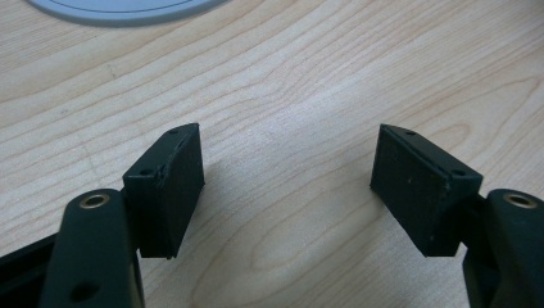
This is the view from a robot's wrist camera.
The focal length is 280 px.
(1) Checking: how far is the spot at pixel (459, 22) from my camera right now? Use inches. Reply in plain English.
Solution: The camera is 5.6 inches from the spot at pixel (459, 22).
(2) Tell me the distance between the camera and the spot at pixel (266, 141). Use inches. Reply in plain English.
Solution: I'd say 4.4 inches.
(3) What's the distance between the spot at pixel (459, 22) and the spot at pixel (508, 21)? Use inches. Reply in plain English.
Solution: That's roughly 1.0 inches.
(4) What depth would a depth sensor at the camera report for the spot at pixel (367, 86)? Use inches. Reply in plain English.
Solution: It's 4.9 inches away.
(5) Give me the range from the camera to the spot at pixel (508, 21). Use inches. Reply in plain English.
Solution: Depth: 5.7 inches.
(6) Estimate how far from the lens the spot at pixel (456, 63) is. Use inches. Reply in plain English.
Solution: Close to 5.2 inches.
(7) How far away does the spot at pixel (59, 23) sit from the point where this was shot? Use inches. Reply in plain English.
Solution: It's roughly 5.5 inches from the lens.
